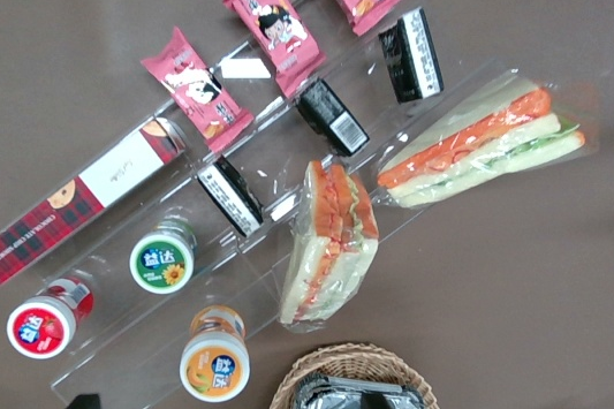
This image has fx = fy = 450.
Operator: From the wrist camera, does the small dark packet @ (x=320, y=106) show up left or right of the gripper?
Robot: My answer: right.
Operator: relative position of the sandwich @ (x=505, y=129) wrt fingertips in gripper coords
Roughly is fine.
Robot: I'd say 0.18m to the right, 0.11m up and 0.18m forward.
Operator: What forward distance along the gripper's pointing direction separates the fingertips from the small dark packet @ (x=320, y=106)? Roughly is fine.
Robot: The small dark packet @ (x=320, y=106) is 0.26m ahead.
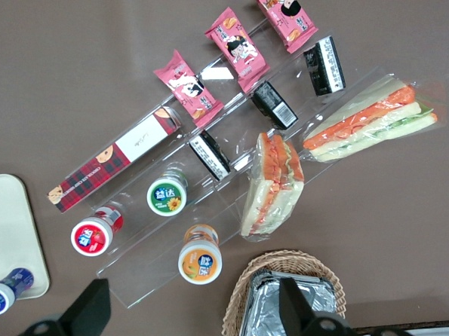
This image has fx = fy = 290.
Operator: From the wrist camera, does the sandwich @ (x=385, y=112) show up left or right of the gripper?
Robot: My answer: right.
Operator: What forward distance along the gripper's pointing direction separates the fingertips from the sandwich @ (x=385, y=112)? Roughly is fine.
Robot: The sandwich @ (x=385, y=112) is 0.19m ahead.
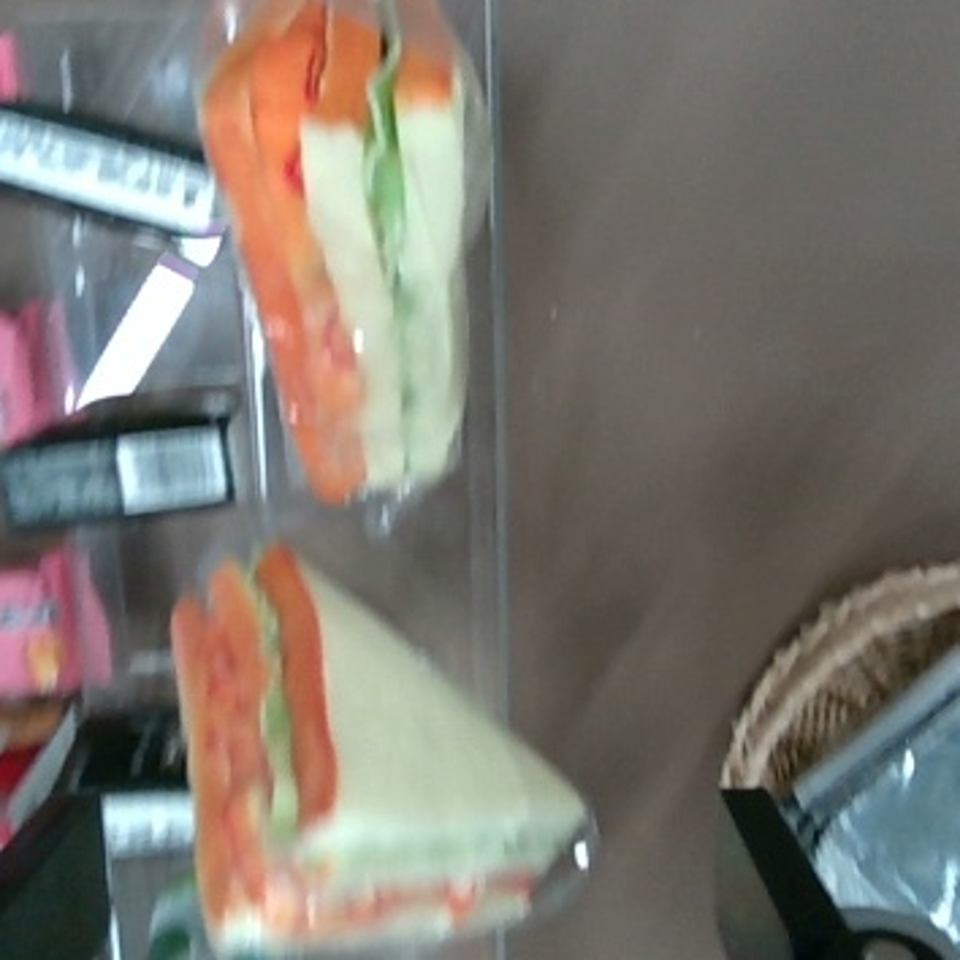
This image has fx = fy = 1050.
Operator: From the wrist camera, does the sandwich @ (x=370, y=812) show up left or right of the gripper?
Robot: My answer: left.
Operator: What forward distance along the gripper's pointing direction separates the fingertips from the sandwich @ (x=370, y=812)? Roughly is fine.
Robot: The sandwich @ (x=370, y=812) is 0.08m ahead.
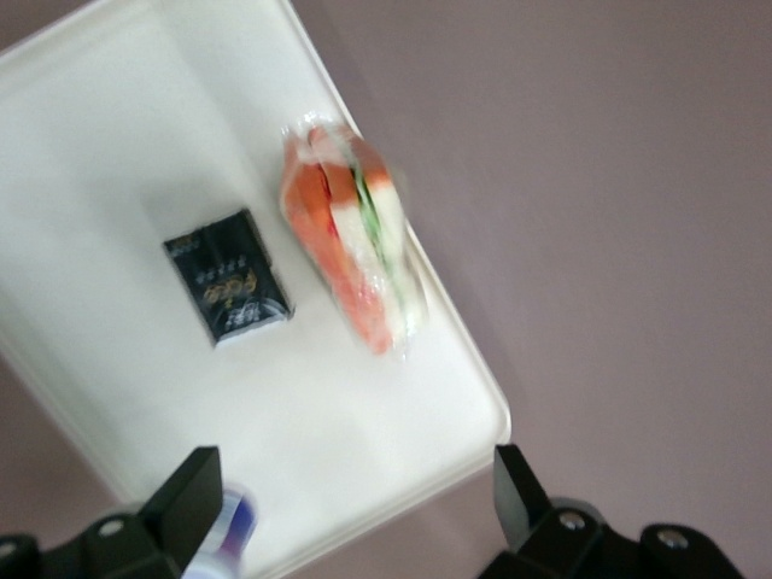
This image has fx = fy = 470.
Operator: From the wrist camera, does the small dark packet show up left or right of the gripper?
Robot: My answer: left.
Operator: What forward distance along the gripper's pointing direction separates the fingertips from the small dark packet? Roughly is fine.
Robot: The small dark packet is 0.13m ahead.
